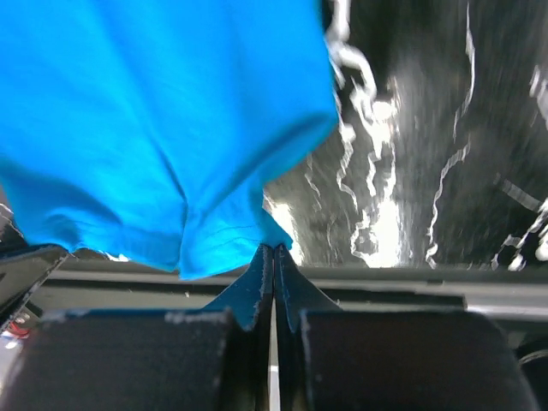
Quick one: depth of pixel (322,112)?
6.4in
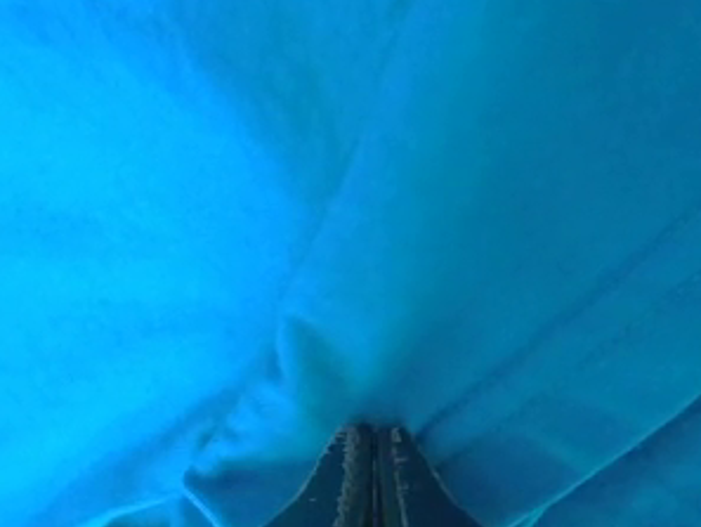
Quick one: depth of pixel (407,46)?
5.0in
